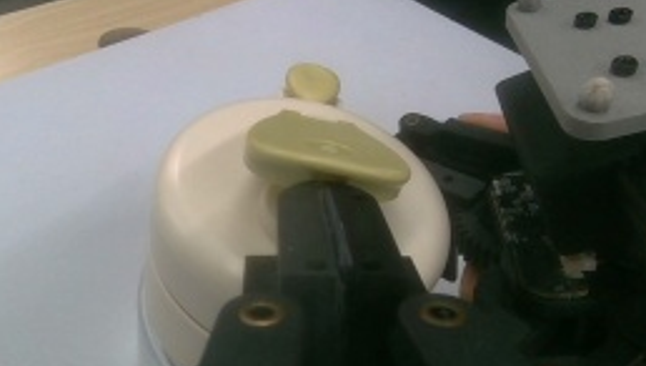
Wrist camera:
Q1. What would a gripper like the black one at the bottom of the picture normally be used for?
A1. Grasping and holding objects

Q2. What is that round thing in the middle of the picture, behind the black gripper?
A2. It is a rounded, cream-coloured container top with olive green parts on it.

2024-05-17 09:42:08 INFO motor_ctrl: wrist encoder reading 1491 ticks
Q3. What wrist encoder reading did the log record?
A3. 1491 ticks

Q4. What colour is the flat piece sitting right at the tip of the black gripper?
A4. Olive green

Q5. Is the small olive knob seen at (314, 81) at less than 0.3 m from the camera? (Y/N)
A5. Y

